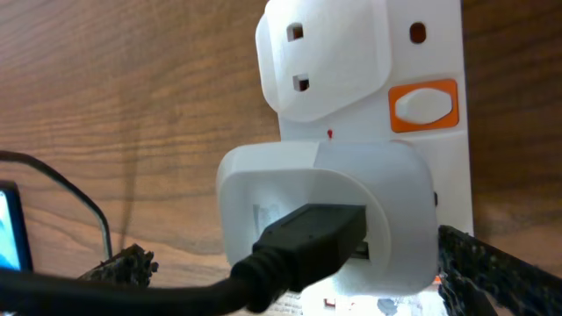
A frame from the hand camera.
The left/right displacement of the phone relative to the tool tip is 263 millimeters to the left.
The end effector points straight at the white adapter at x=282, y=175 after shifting 1 millimeter to the right and 32 millimeters up.
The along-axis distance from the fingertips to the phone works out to 146 millimeters.
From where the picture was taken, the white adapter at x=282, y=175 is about 82 millimeters away.
